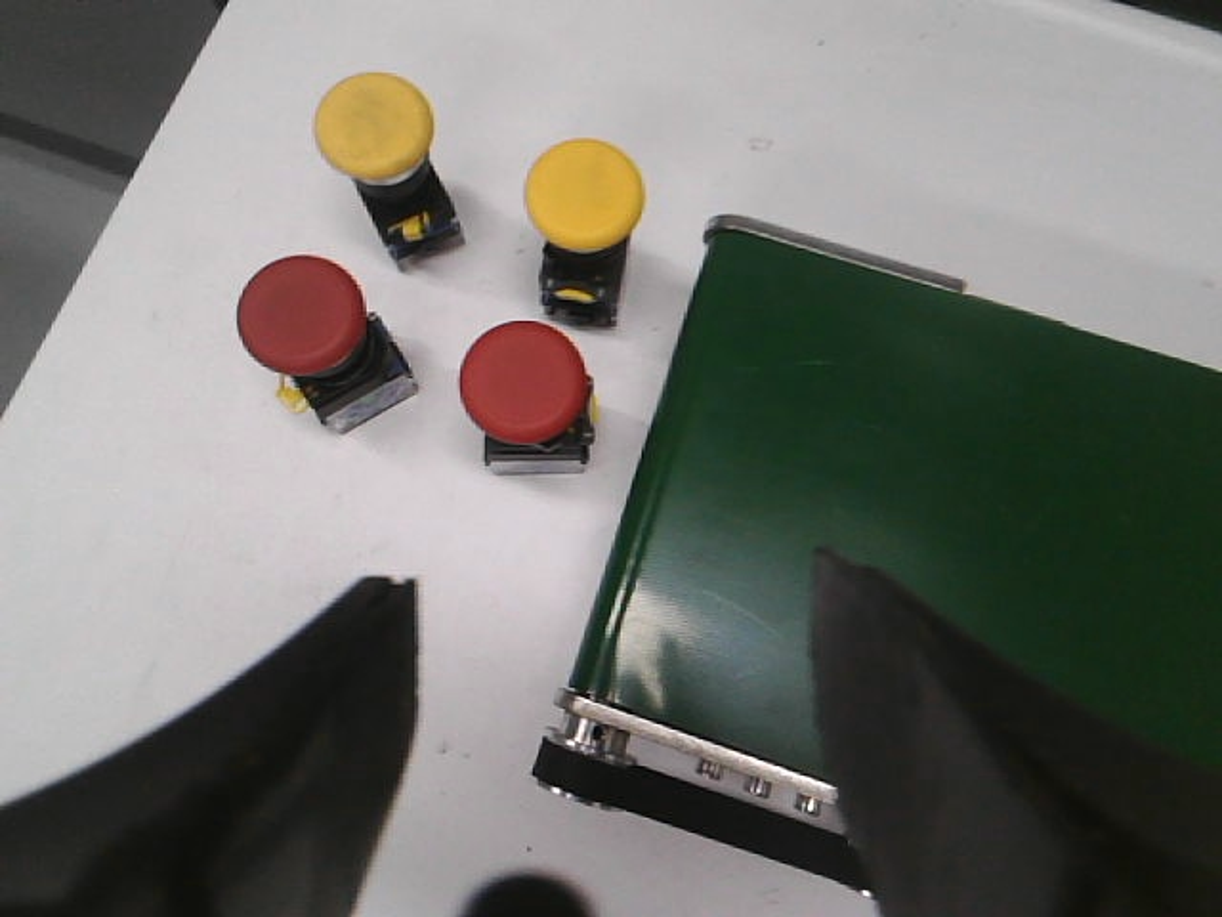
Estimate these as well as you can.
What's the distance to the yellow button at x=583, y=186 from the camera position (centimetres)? It's 30 centimetres away.
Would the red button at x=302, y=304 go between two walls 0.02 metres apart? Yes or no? No.
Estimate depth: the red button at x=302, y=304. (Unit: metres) Depth: 0.29 metres.
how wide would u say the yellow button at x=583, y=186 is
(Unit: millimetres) 38 millimetres or so.
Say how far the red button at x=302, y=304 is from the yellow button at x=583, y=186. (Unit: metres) 0.09 metres
